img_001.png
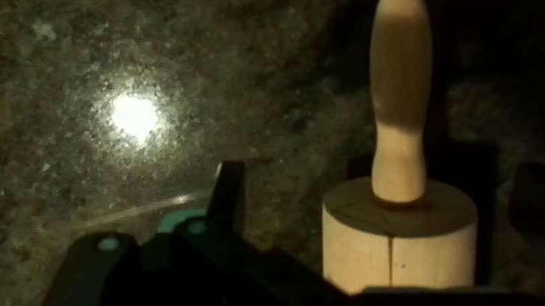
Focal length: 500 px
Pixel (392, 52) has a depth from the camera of 19 centimetres.
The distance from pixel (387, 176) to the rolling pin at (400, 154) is 1 centimetre.
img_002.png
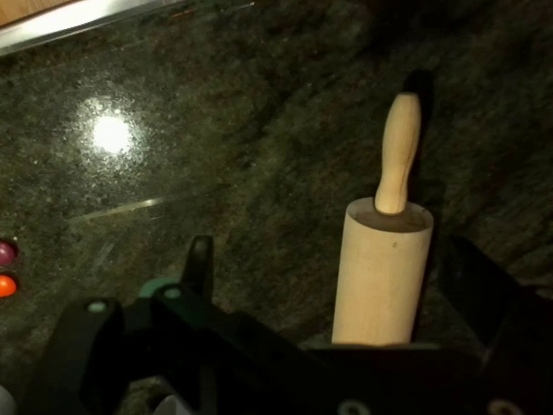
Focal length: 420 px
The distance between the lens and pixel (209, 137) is 33 centimetres.
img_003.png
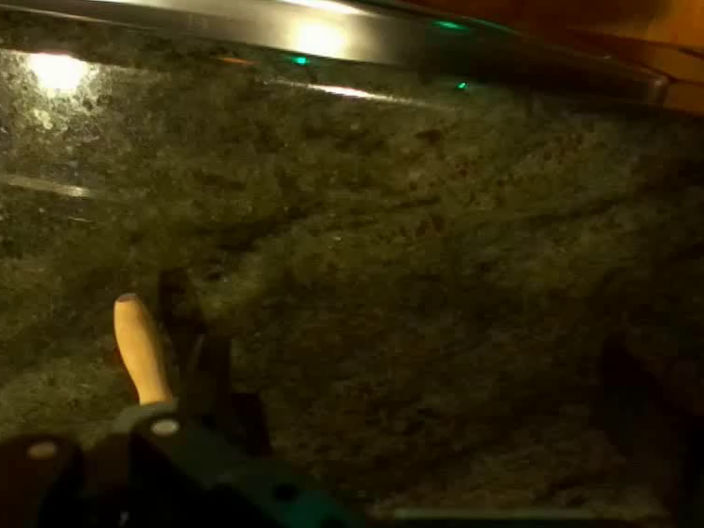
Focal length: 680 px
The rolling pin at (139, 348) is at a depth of 36 centimetres.
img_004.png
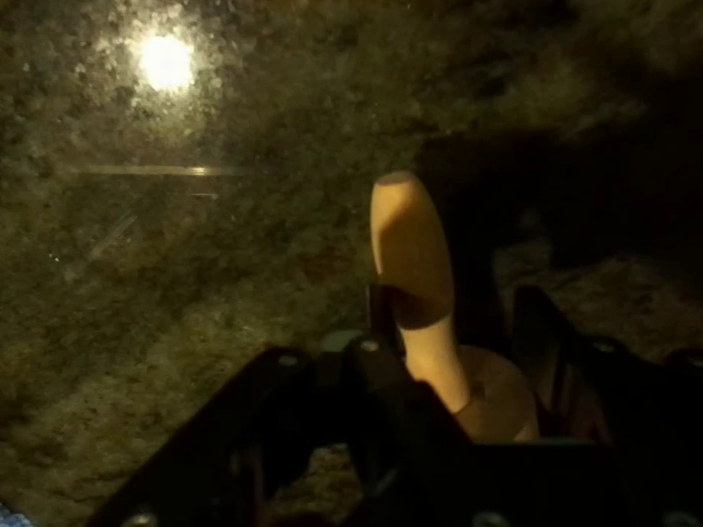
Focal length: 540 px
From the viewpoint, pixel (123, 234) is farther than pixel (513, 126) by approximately 3 centimetres.
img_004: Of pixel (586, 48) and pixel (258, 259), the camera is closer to pixel (586, 48).
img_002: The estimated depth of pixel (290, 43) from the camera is 30 centimetres.
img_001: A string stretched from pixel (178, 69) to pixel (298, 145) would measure 7 centimetres.
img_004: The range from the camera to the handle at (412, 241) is 16 centimetres.
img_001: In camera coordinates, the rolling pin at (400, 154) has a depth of 20 centimetres.
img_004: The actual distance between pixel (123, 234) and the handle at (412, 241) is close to 12 centimetres.
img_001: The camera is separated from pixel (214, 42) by 22 centimetres.
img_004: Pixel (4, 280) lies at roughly 23 centimetres from the camera.
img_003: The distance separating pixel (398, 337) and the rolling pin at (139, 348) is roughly 15 centimetres.
